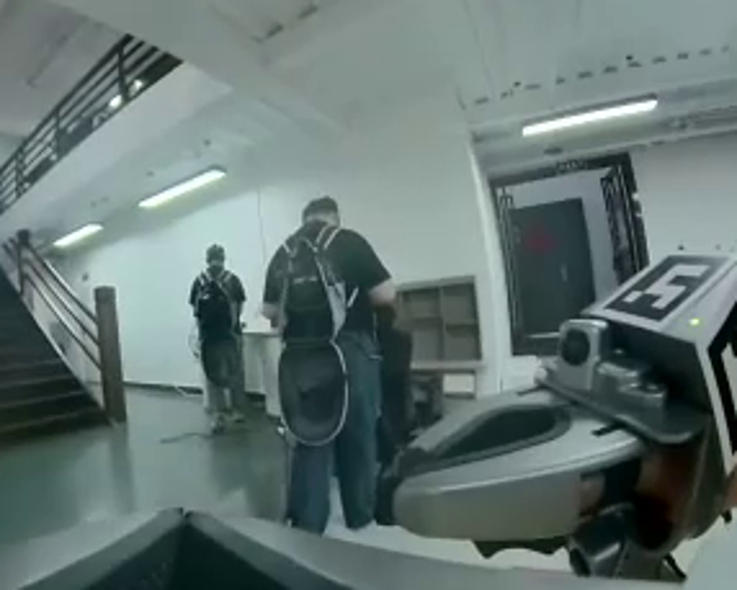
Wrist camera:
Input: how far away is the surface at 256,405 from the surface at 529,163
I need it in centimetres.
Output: Just about 471.4 cm.
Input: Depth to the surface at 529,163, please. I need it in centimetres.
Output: Looks like 549.6 cm.
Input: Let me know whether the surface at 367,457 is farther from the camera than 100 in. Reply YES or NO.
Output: NO
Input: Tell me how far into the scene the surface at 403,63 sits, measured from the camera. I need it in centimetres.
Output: The surface at 403,63 sits about 281.7 cm away.
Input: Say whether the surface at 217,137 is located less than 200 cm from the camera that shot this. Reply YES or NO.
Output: NO
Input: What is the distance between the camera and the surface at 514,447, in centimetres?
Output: I'd estimate 15.9 cm.
